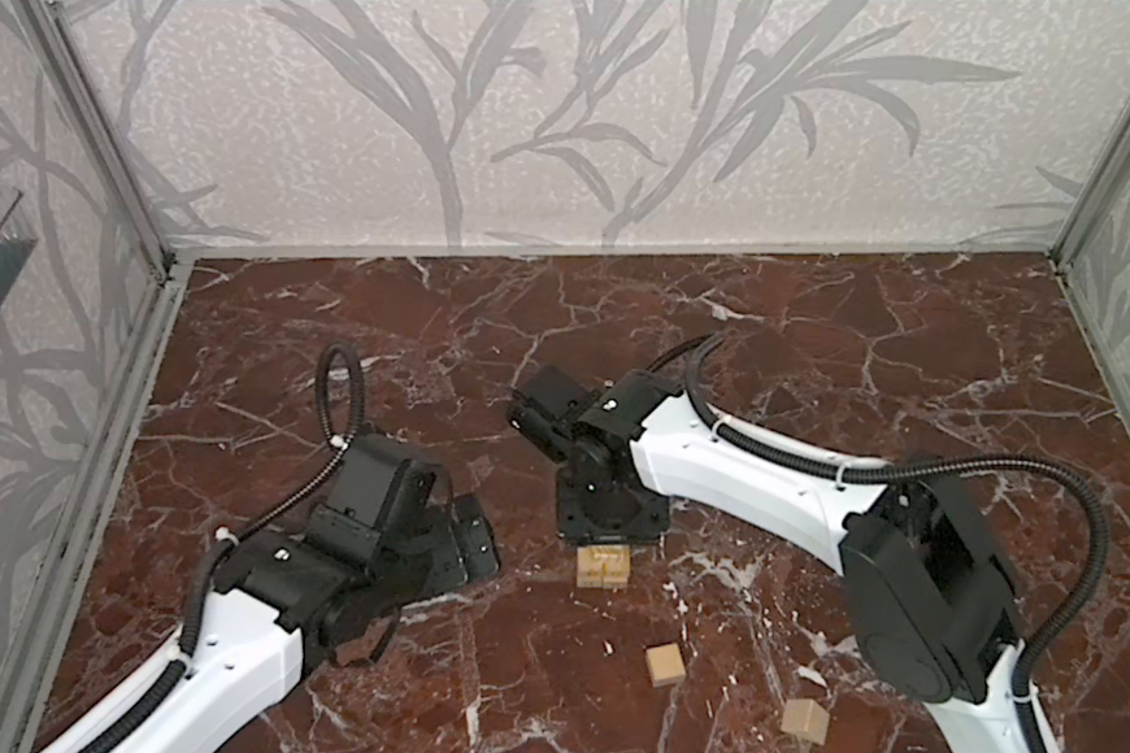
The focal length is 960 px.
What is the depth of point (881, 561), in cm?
53.5
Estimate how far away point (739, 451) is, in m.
0.628
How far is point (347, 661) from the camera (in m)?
0.655
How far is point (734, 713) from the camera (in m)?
0.869
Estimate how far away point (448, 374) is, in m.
1.119
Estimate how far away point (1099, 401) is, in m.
1.102
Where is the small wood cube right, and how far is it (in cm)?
(805, 717), 85.0 cm
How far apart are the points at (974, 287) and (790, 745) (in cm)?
64.1
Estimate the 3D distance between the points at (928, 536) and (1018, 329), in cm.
65.3
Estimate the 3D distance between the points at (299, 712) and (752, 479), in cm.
50.9
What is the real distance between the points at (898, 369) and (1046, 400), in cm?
16.8
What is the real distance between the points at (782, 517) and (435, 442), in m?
0.535
